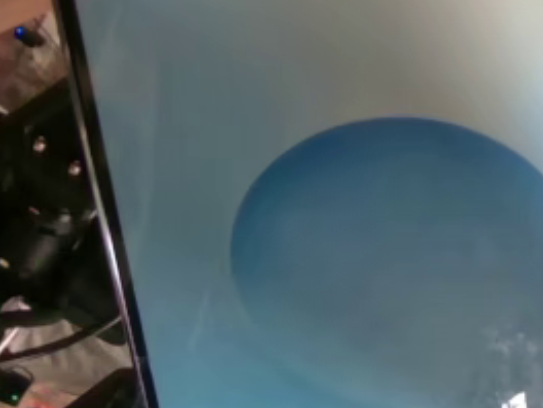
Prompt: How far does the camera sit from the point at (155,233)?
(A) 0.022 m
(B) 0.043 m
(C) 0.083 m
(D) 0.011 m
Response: (C)

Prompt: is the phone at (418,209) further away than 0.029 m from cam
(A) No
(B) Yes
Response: (B)

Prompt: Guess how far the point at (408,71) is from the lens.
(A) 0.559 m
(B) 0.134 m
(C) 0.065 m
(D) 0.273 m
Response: (C)

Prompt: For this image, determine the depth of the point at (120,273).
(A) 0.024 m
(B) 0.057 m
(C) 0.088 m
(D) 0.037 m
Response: (C)

